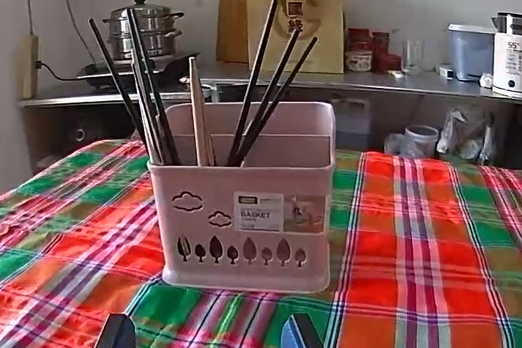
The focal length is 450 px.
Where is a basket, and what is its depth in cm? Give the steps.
Pixel: (250, 226)
Edge pixels: (155, 197), (330, 197)
Apparent size = 330 - 155 = 175 px
Physical size ≈ 13.9 cm
Depth = focal length * physical size / apparent size = 450 * 13.9 / 175 = 35.7 cm
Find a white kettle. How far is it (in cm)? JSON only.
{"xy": [519, 74], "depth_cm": 98.0}
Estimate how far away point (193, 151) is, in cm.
38.8
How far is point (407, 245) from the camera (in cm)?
41.6
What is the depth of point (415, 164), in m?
0.613
